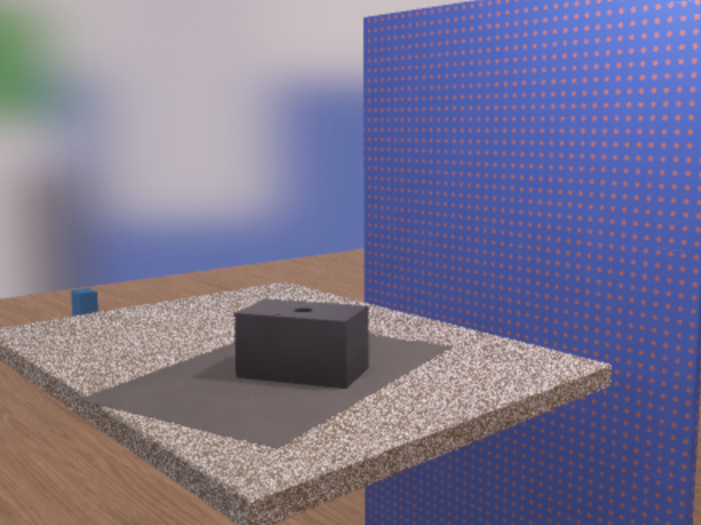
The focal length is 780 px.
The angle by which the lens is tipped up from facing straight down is 80 deg.
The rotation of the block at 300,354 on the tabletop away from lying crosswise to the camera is 20 deg.
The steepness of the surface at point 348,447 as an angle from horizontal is 0 deg.
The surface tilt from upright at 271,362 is 0 deg.
